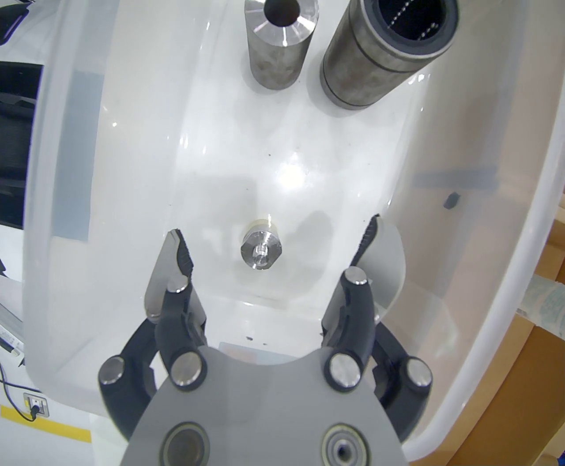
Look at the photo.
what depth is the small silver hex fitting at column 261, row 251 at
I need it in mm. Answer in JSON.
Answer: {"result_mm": 125}
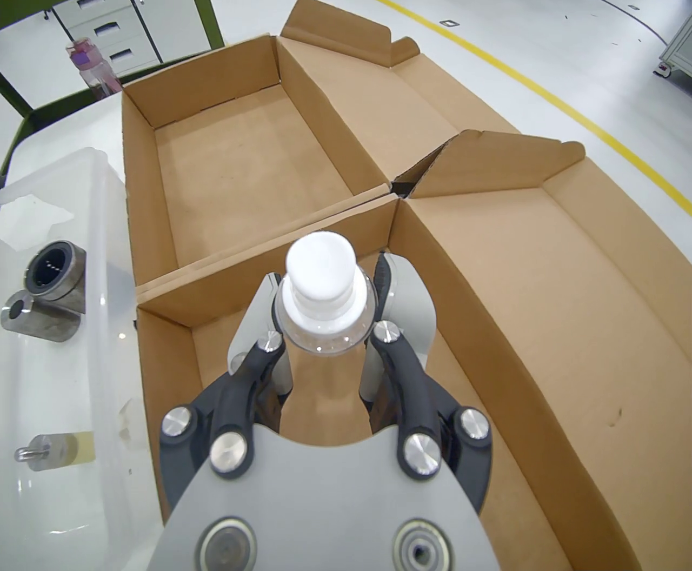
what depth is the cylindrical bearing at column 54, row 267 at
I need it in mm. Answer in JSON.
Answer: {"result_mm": 217}
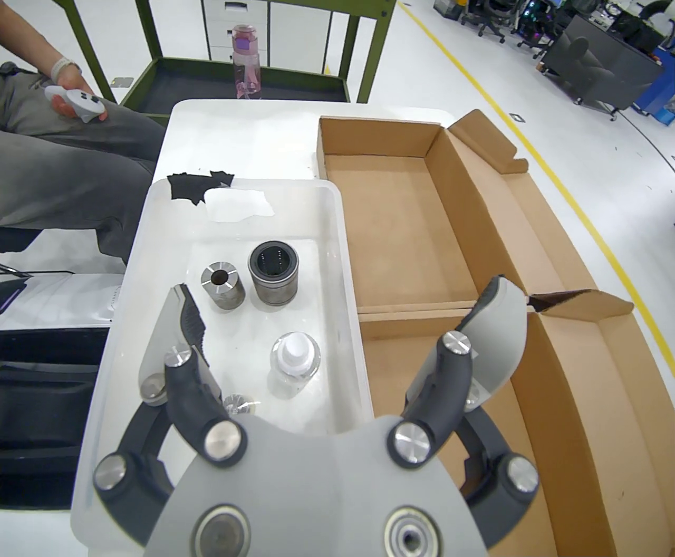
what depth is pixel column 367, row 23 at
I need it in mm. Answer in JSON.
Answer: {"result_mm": 2512}
